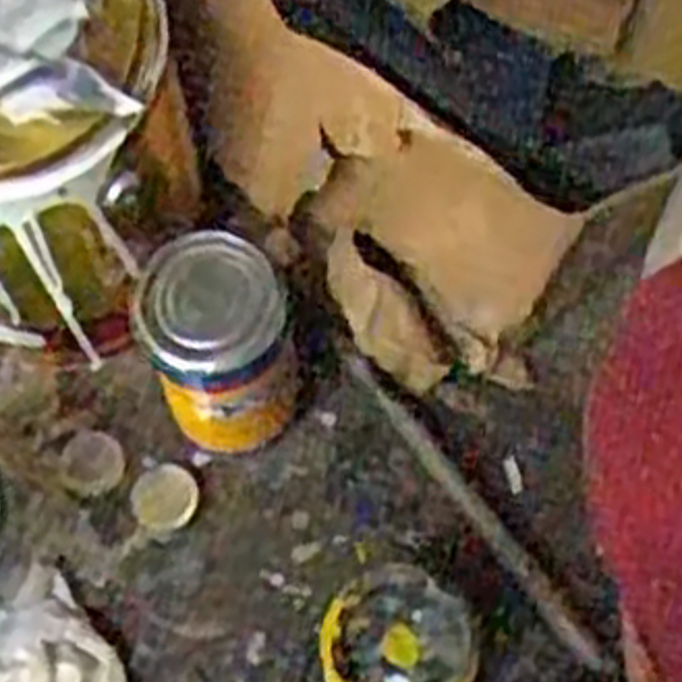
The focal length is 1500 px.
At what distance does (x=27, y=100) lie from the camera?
0.659m

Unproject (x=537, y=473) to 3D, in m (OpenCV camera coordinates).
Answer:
(0.106, 0.071, 0.808)

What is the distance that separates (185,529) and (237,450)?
5.0 centimetres

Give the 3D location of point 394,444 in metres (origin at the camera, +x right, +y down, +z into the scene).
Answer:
(0.029, 0.056, 0.811)

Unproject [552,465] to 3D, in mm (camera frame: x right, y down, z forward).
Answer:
(114, 67, 809)

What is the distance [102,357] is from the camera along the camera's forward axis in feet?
2.738

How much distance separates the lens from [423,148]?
689 mm

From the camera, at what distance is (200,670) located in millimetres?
784

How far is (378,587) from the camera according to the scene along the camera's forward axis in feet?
2.406

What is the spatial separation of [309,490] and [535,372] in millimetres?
139

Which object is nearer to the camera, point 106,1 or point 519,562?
point 106,1

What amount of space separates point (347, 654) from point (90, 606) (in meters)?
0.151

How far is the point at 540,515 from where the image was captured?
0.791 meters

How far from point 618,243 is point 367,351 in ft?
0.503

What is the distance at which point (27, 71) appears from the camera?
2.169 feet

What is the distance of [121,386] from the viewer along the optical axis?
32.77 inches

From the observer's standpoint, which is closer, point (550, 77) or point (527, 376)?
point (550, 77)

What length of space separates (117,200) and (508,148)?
20.5cm

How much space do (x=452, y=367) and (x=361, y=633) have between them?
0.532 ft

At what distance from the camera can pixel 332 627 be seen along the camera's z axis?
728mm
